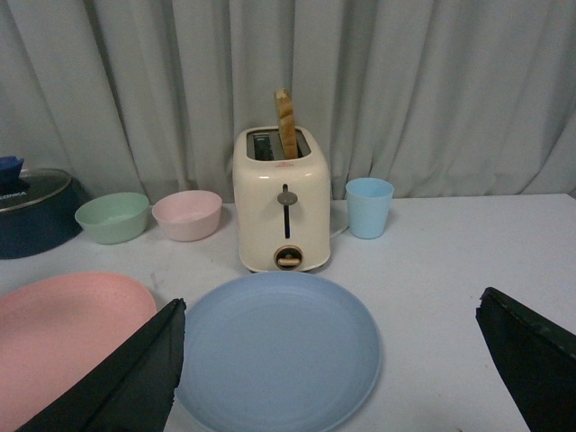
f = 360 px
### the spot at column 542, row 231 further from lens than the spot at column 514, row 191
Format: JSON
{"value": false}

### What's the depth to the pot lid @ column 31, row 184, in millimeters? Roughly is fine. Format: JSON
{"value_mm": 611}

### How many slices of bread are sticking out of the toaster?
Just one

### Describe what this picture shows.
A white table in front of a grey curtain holds a cream toaster with bread in it, a pink plate, a blue-grey plate, small green and pink bowls, a blue cup and a dark blue pot, with black gripper fingers at the sides.

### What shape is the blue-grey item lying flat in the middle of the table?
It is round, like a disc.

